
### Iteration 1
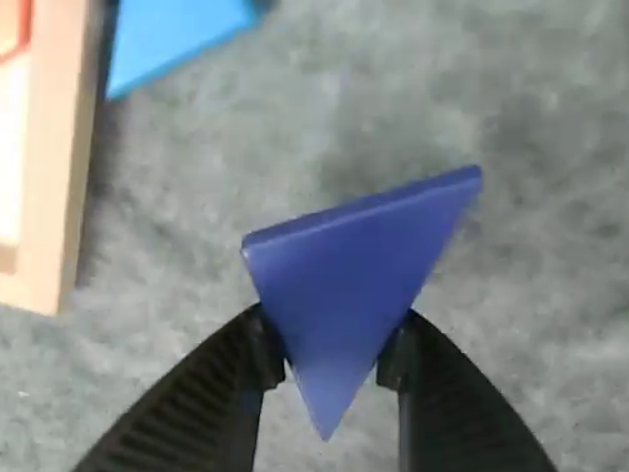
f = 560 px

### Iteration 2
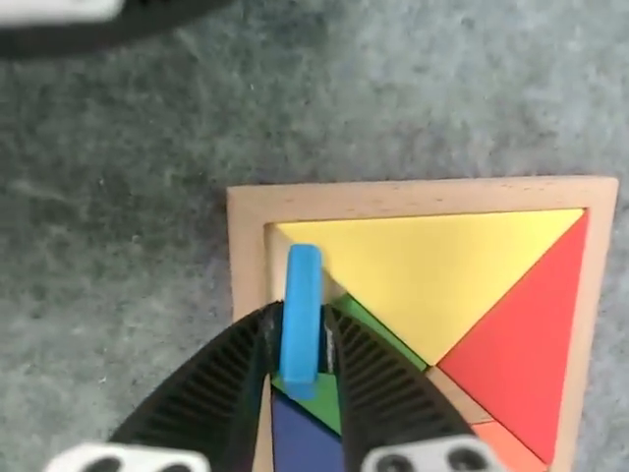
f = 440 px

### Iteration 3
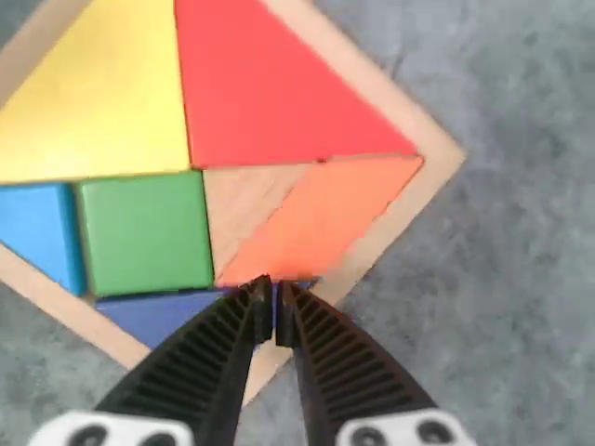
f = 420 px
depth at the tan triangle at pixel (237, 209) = 127 millimeters
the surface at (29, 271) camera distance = 124 millimeters
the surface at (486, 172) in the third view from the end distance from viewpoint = 123 millimeters
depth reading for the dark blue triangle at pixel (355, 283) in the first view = 105 millimeters
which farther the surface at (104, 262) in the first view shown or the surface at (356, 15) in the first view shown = The surface at (104, 262) in the first view shown
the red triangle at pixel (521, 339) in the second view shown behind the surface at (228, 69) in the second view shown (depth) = 34 millimeters
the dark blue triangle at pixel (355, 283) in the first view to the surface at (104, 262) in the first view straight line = 70 millimeters
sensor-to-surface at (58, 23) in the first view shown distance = 107 millimeters
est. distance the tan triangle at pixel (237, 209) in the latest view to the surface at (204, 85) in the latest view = 36 millimeters
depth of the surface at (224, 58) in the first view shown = 118 millimeters
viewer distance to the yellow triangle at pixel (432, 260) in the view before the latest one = 134 millimeters
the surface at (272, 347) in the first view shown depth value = 117 millimeters
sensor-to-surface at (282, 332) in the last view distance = 114 millimeters
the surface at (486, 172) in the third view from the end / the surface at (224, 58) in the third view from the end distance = 61 millimeters
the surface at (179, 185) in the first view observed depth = 132 millimeters
